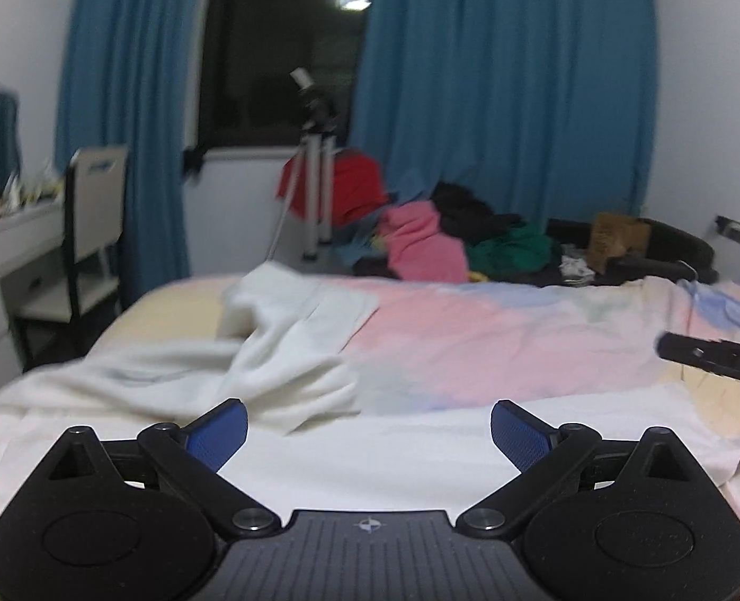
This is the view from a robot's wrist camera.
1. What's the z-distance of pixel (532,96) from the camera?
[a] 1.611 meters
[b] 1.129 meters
[a] 1.611 meters
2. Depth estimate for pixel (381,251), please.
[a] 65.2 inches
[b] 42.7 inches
[a] 65.2 inches
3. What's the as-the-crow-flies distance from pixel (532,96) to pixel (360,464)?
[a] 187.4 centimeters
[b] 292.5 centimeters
[a] 187.4 centimeters
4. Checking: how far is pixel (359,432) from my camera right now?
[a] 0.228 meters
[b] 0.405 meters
[b] 0.405 meters
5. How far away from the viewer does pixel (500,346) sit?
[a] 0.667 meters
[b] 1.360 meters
[a] 0.667 meters
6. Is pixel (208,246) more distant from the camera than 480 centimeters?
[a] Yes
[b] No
[b] No
